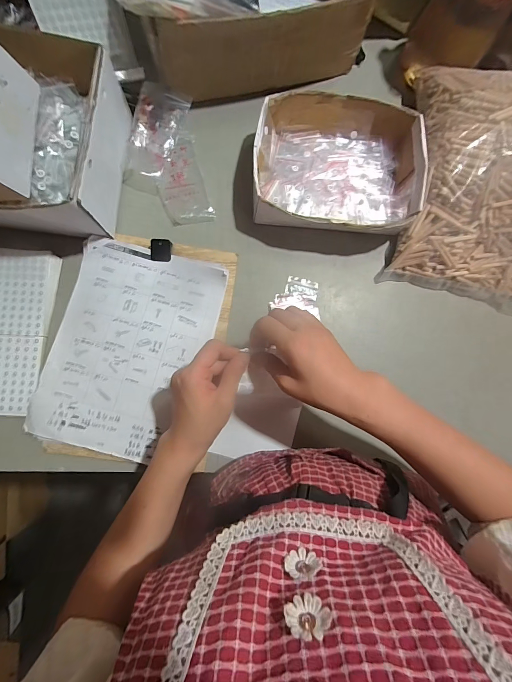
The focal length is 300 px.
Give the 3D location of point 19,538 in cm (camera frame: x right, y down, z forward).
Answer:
(-82.0, 68.3, 104.0)

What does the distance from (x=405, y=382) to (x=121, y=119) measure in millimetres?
566

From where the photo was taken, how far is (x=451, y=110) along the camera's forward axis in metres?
0.434

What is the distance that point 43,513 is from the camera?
1.084 m

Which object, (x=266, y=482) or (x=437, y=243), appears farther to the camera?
(x=437, y=243)

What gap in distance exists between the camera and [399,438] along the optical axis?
0.965 ft

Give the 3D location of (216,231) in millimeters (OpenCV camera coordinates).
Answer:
(-61, -169, 464)

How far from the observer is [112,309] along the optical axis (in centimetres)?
43.1

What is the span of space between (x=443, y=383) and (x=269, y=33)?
0.556 metres

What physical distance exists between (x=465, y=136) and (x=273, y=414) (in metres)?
0.473

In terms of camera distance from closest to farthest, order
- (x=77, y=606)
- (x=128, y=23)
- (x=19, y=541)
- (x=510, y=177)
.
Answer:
(x=77, y=606) < (x=510, y=177) < (x=128, y=23) < (x=19, y=541)

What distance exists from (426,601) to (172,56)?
2.078 ft

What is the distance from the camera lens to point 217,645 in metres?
0.172

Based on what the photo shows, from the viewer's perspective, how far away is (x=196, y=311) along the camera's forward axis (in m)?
0.440

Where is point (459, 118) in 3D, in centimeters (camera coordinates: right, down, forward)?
(28.8, -31.5, 42.4)

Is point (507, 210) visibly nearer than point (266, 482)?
No

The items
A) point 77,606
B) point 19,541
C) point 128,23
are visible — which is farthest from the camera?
point 19,541

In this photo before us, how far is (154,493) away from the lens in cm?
32.5

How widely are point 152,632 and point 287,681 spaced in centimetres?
8.8

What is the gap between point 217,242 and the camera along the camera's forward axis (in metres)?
0.465

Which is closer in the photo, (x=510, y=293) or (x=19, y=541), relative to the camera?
(x=510, y=293)

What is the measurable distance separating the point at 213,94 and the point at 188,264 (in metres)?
0.281

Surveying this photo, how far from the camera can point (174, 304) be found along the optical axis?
0.440 metres
